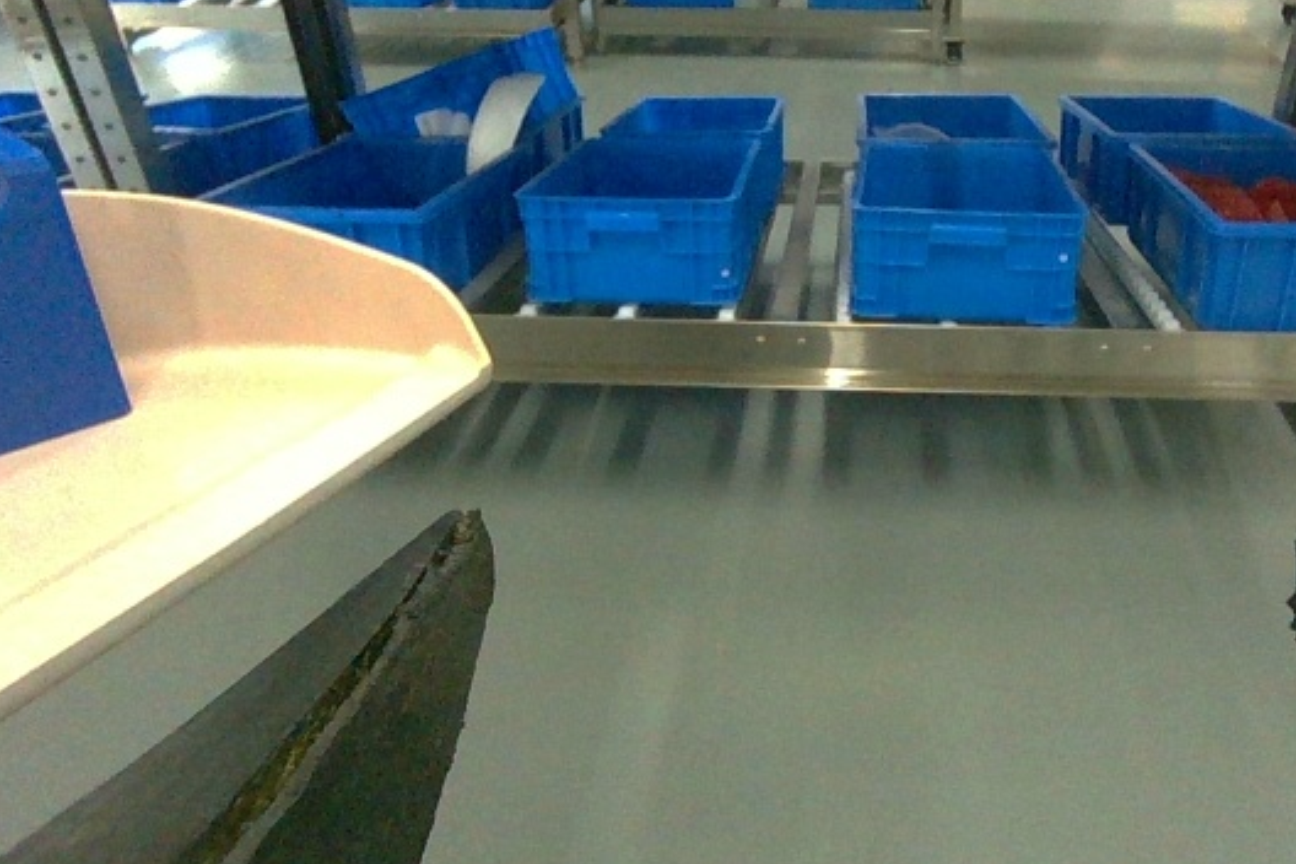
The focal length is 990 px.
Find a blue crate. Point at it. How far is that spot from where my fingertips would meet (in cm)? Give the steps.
Where the fingertips would meet: at (879, 544), depth ≈ 10.1 cm
Blue crate: at (968, 229), depth ≈ 134.6 cm
Forward = object depth - fingertip depth = 134.6 - 10.1 = 124.5 cm
Right of the fingertips ≈ 23.1 cm
Down from the fingertips ≈ -14.8 cm
Total distance = √(forward² + right² + down²) = √(124.5² + 23.1² + (-14.8)²) = 127.5 cm
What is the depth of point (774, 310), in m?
1.409
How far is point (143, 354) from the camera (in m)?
0.311
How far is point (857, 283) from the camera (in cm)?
140.2
